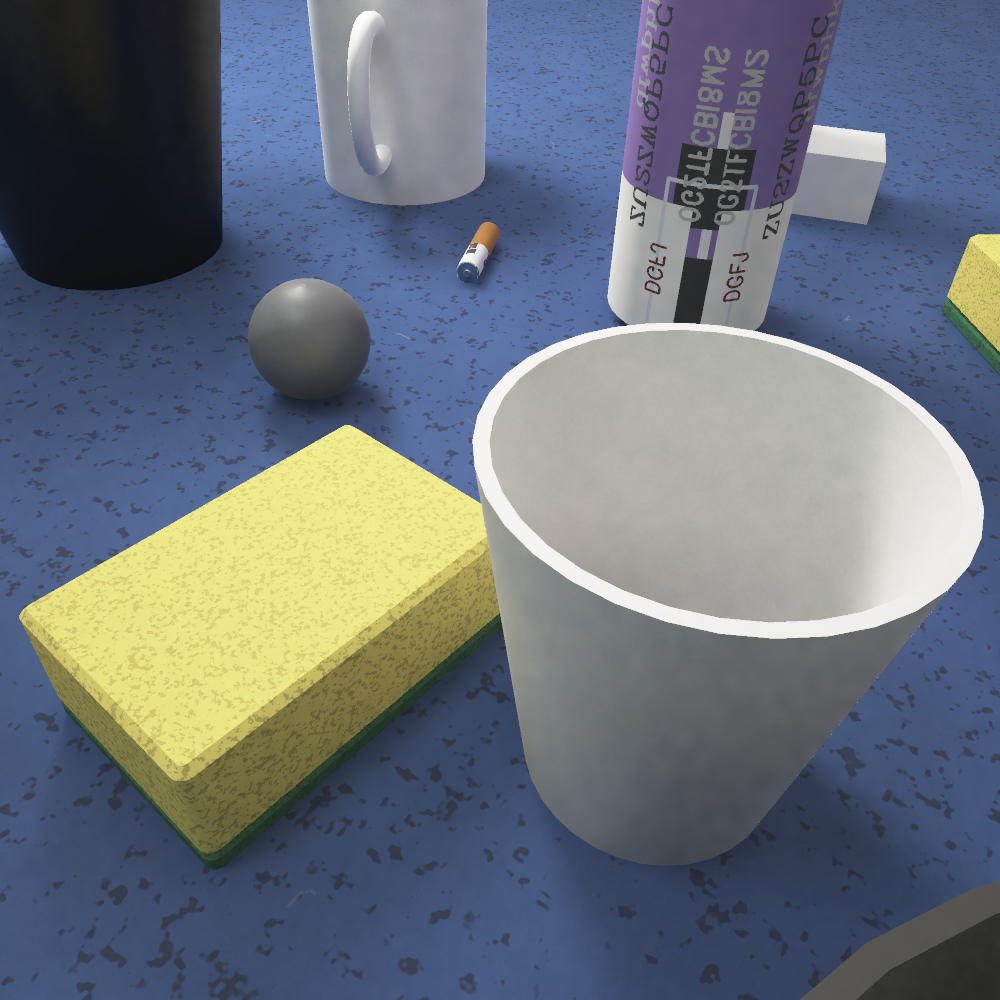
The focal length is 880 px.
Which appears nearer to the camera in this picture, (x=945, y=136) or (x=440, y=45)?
(x=440, y=45)

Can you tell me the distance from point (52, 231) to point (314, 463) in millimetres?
207

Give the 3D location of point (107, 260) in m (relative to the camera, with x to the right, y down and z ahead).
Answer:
(-0.166, -0.101, 0.372)

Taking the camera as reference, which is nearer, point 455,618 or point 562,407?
point 562,407

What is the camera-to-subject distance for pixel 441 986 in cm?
17.4

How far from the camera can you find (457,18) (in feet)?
1.354

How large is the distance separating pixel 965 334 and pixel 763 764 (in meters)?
0.284

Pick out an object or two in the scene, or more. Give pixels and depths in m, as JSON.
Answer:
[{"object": "sponge", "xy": [270, 634], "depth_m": 0.191}, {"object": "battery", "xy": [478, 252], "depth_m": 0.397}]

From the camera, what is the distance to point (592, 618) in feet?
0.438

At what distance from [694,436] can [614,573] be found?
41 millimetres

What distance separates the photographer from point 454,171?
0.458 metres

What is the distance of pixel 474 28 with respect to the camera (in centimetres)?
42.4

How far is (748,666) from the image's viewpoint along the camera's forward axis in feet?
0.423

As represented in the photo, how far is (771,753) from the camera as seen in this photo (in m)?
0.154

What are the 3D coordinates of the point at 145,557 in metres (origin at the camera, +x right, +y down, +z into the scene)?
(-0.084, 0.014, 0.208)

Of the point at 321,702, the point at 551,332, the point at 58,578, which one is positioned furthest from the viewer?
the point at 551,332

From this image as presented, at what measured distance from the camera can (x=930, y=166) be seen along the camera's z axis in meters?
0.522

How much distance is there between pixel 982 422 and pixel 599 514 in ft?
0.643
